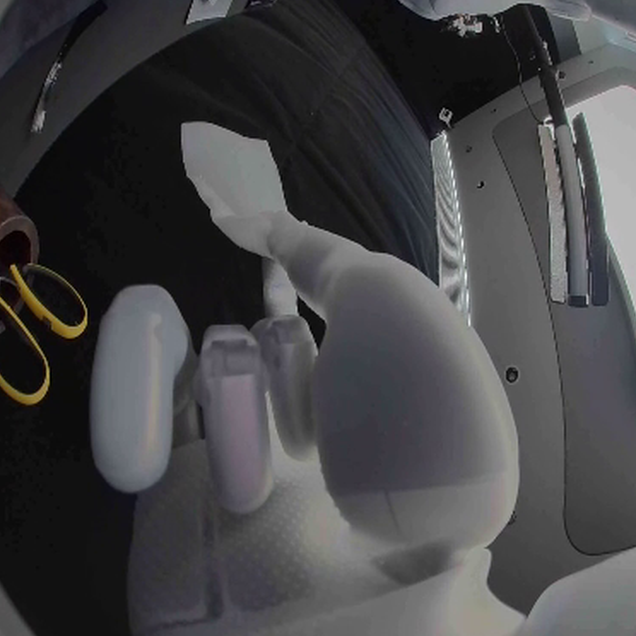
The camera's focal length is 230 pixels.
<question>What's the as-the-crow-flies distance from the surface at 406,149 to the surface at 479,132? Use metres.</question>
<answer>1.022 metres</answer>
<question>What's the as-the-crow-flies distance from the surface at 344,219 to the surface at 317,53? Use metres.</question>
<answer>0.942 metres</answer>
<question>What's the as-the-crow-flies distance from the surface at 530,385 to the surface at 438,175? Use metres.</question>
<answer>1.926 metres</answer>
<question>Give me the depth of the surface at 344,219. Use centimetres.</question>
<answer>99.8 centimetres</answer>
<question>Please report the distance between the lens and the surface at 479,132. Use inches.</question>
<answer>68.4 inches</answer>
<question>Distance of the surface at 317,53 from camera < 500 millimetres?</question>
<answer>no</answer>
